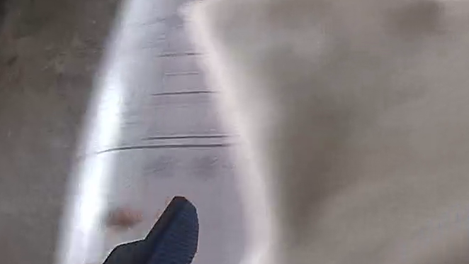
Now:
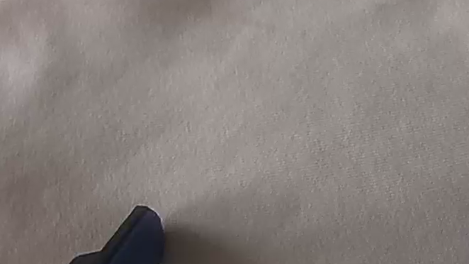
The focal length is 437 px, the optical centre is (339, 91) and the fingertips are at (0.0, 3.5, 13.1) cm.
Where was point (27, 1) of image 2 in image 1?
[306, 2]
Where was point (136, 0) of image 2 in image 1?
[383, 16]
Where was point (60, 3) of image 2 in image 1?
[332, 7]
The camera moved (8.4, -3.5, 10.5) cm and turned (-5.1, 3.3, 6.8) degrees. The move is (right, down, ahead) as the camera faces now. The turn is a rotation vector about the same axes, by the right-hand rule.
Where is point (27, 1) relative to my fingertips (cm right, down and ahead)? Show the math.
Same point in image 1: (306, 2)
Lens distortion: too large to triangulate
Depth ≈ 14.0 cm
Right of the camera ≈ -12.5 cm
Down from the camera ≈ -3.6 cm
Offset = (right, down, depth) - fingertips = (-12.5, -3.6, 14.0) - (0.0, 3.5, 13.1) = (-12.5, -7.1, 0.9) cm
Would the fingertips close on that exact spot? no
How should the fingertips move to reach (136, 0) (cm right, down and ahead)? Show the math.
Same point in image 1: (383, 16)
Lens distortion: too large to triangulate
Depth ≈ 14.2 cm
Right of the camera ≈ -7.3 cm
Down from the camera ≈ -3.3 cm
Offset = (right, down, depth) - fingertips = (-7.3, -3.3, 14.2) - (0.0, 3.5, 13.1) = (-7.3, -6.8, 1.1) cm
Would the fingertips close on that exact spot? no
